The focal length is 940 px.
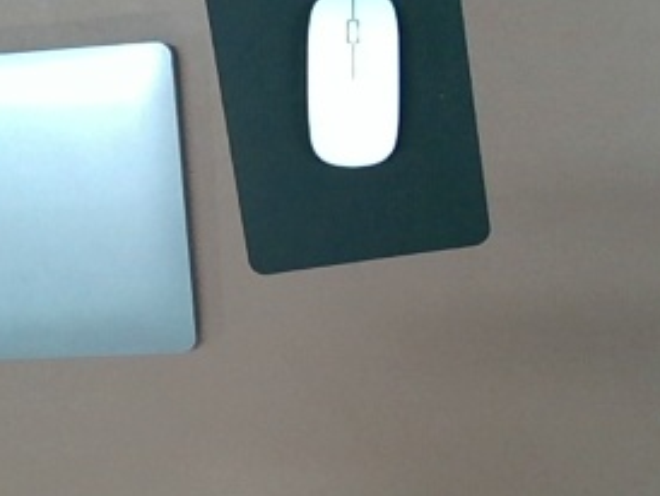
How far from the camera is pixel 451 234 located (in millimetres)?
635

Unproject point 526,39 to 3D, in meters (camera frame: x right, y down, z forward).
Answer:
(0.126, -0.135, 0.611)

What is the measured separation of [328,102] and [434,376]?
204 millimetres

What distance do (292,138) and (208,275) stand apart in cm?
11.1

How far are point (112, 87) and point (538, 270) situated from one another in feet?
1.019

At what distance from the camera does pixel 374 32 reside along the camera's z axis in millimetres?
591

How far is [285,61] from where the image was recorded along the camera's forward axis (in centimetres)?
61.5

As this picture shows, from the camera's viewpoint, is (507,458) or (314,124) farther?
(507,458)

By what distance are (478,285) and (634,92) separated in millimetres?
161

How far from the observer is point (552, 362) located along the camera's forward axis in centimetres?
65.0

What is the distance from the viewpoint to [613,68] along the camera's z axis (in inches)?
24.15

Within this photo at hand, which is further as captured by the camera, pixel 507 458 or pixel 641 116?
pixel 507 458

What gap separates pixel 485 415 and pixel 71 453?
298mm

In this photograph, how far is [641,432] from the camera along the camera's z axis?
65.8 centimetres

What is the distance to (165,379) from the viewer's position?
2.158 feet

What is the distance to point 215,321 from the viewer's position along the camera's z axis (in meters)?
0.650

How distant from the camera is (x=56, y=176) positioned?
0.624m

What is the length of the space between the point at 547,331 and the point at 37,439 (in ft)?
1.216

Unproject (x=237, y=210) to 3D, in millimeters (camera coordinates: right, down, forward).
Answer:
(-64, -26, 635)

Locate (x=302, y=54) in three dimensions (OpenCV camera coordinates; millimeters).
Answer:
(-19, -128, 614)

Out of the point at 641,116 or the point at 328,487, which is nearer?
the point at 641,116
